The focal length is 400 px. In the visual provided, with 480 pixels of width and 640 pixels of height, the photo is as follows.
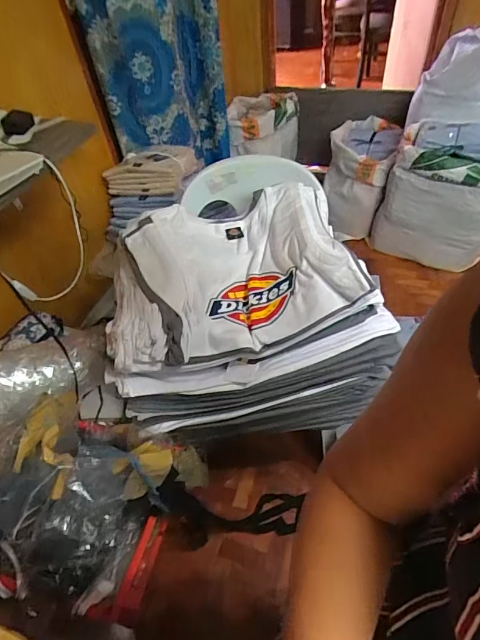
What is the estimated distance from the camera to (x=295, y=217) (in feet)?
2.744

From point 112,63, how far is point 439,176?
1.144 metres

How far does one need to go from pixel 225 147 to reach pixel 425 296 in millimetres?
1066

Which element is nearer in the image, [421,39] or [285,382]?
[285,382]

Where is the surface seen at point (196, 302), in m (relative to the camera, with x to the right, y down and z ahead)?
(-0.086, -0.034, 0.780)

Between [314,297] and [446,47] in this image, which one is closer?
[314,297]

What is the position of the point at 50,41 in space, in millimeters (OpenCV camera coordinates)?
(-448, -659, 941)

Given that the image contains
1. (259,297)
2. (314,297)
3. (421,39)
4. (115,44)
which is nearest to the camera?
(314,297)

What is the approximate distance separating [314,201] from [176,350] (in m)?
0.476

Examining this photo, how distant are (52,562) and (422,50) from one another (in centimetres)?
270.5

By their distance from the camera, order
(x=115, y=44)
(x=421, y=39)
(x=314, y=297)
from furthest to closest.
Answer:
(x=421, y=39), (x=115, y=44), (x=314, y=297)

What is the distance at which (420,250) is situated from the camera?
1.678 meters

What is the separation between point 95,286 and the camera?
3.933 ft

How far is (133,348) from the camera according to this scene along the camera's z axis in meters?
0.704

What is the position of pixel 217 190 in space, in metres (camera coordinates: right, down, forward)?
(-0.056, -0.328, 1.006)

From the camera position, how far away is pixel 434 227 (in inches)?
61.91

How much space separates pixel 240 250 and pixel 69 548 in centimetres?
66.1

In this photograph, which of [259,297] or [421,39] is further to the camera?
[421,39]

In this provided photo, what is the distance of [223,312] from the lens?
2.601 ft

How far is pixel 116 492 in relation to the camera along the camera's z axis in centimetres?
70.0

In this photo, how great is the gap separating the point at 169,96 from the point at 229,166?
59.0cm

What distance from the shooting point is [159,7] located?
119.8 cm

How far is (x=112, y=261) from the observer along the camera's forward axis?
1224 millimetres
